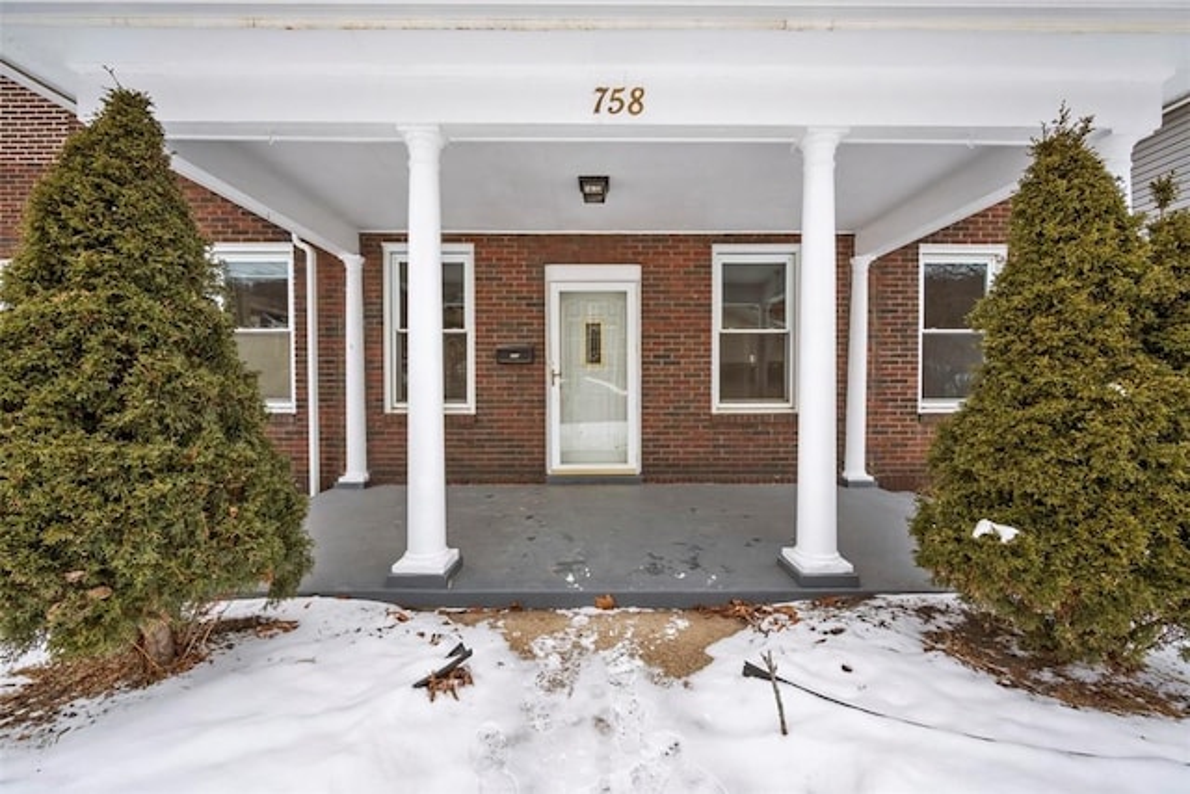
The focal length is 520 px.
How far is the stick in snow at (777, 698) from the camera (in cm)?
202.1
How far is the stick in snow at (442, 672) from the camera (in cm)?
242.8
